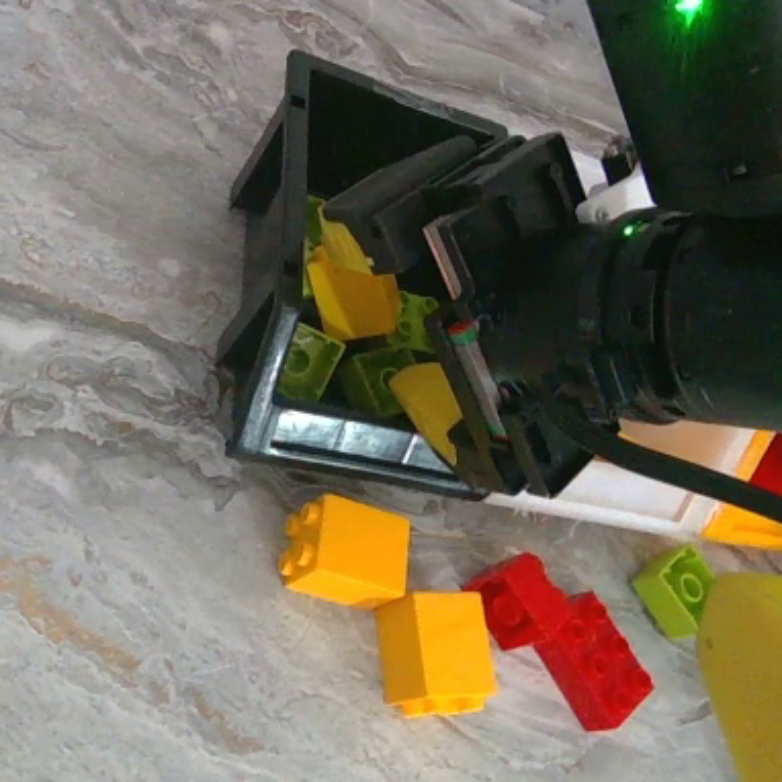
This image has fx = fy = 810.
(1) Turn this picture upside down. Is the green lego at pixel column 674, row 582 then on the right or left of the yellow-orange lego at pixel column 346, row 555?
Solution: left
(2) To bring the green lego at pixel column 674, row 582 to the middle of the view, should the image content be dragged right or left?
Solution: left
